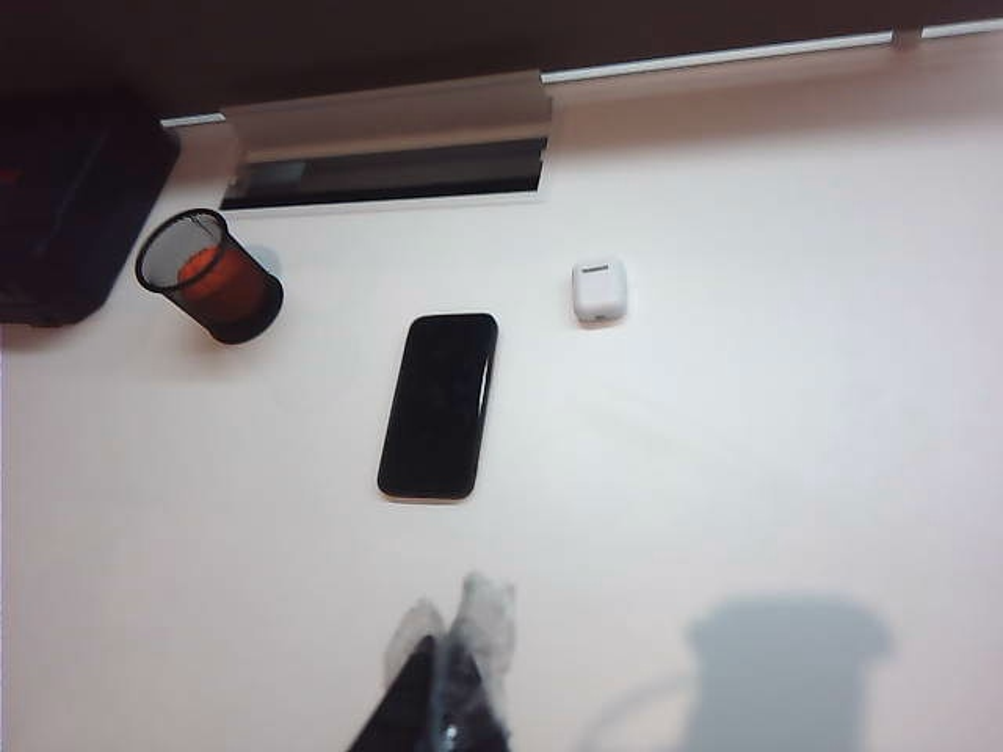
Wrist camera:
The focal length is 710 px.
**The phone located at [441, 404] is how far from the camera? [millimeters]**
581

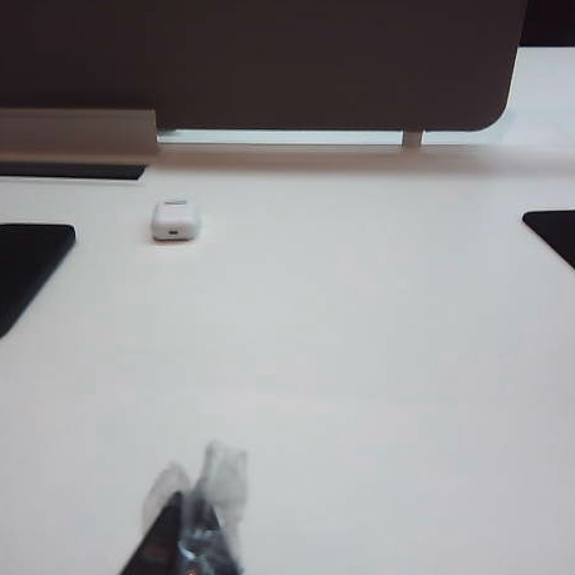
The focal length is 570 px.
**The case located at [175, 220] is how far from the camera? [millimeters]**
509

